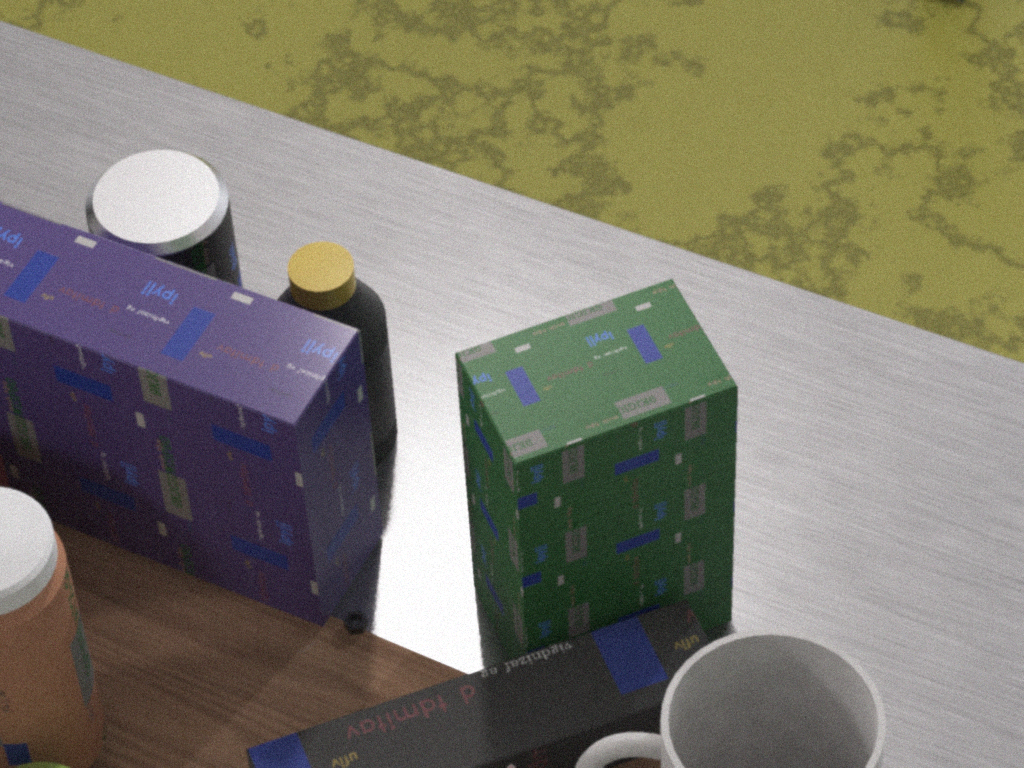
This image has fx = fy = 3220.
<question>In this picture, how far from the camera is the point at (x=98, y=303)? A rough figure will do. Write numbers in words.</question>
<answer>Five feet</answer>
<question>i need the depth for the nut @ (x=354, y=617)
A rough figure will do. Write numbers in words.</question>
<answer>Five feet</answer>
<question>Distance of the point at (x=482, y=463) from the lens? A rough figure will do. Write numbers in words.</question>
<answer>Five feet</answer>
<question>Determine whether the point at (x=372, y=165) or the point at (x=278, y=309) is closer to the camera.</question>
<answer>The point at (x=278, y=309)</answer>
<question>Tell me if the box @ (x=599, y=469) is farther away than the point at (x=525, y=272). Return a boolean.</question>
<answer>False</answer>
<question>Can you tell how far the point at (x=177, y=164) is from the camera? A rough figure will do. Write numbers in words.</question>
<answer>Five feet</answer>
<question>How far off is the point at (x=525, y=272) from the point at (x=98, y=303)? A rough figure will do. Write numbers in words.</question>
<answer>One foot</answer>
